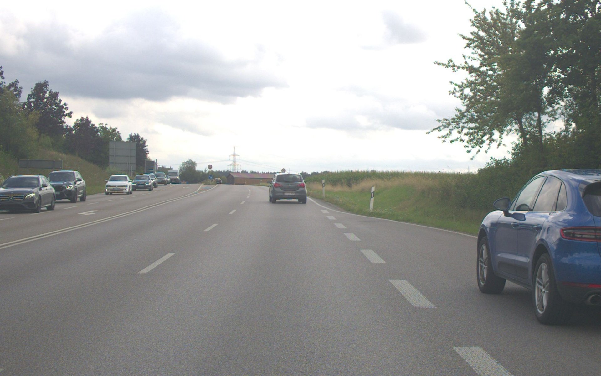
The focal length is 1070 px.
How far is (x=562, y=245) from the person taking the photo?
35.0 feet

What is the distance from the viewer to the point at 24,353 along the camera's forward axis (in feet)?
28.9

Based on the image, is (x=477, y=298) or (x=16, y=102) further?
(x=16, y=102)

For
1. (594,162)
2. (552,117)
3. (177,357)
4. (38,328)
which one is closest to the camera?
(177,357)

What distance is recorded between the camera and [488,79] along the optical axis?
42663 mm

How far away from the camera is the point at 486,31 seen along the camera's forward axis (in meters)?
42.2

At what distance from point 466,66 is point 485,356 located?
114 feet

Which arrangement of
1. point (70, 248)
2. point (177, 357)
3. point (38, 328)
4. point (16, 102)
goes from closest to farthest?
point (177, 357) < point (38, 328) < point (70, 248) < point (16, 102)

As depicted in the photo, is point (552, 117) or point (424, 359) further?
point (552, 117)

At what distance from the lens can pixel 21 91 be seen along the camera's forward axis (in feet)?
258

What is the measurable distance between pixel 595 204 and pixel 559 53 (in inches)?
1064

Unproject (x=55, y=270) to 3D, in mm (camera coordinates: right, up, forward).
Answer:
(-3715, -1316, 16389)

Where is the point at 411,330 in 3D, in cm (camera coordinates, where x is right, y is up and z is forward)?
(111, -143, 1053)

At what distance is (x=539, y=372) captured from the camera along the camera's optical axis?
831 cm

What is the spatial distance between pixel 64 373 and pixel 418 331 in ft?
12.3

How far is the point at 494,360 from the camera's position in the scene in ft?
29.2

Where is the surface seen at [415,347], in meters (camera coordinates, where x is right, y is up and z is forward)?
(1.02, -1.41, 9.36)

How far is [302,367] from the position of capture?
844 centimetres

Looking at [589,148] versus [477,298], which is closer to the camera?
[477,298]

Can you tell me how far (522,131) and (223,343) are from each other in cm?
3091

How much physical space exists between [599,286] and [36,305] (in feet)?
20.4

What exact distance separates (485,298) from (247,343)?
4.55m

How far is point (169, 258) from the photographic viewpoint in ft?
60.8
